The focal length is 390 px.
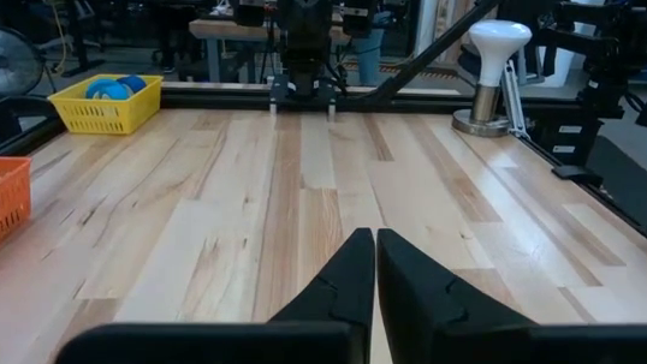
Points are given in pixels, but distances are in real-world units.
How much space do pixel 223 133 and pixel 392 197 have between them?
0.979 ft

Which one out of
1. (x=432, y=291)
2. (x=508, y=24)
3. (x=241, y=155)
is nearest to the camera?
(x=432, y=291)

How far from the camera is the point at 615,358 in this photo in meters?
0.035

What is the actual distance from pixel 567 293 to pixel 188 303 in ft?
1.012

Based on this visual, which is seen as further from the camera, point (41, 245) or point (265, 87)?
point (265, 87)

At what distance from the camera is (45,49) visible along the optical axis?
389.5 cm

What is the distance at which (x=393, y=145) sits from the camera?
59.0cm

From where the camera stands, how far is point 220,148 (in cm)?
56.4

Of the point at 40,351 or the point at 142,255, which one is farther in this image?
the point at 142,255

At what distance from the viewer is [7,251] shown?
350 millimetres

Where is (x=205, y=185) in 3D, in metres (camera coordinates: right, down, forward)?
(-0.139, 0.004, 0.466)

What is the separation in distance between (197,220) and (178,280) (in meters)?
0.088

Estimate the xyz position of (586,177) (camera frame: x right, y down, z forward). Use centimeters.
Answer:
(35.4, -0.6, 50.6)

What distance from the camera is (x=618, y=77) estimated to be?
719 millimetres

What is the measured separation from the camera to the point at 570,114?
0.744m

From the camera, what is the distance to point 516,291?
32.0cm

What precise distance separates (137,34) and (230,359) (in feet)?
15.324

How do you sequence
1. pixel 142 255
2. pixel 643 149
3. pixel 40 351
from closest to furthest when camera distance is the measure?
pixel 40 351 < pixel 142 255 < pixel 643 149

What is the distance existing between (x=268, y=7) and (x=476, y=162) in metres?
0.362

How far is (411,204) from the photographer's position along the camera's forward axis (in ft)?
1.441

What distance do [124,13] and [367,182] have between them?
4321 millimetres

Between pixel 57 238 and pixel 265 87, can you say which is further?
pixel 265 87

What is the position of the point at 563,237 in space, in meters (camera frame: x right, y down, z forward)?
(0.248, 0.057, 0.391)
